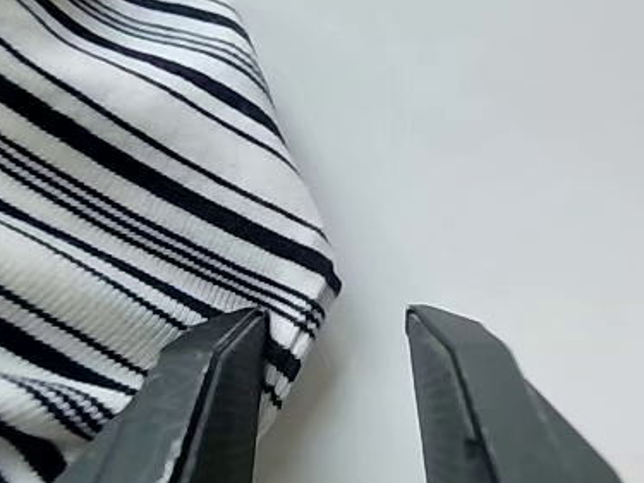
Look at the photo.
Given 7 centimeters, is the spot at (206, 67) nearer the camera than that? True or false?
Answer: false
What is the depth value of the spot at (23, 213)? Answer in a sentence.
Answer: It's about 8.9 centimeters away.
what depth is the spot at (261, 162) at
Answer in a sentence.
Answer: That's 11.1 centimeters.
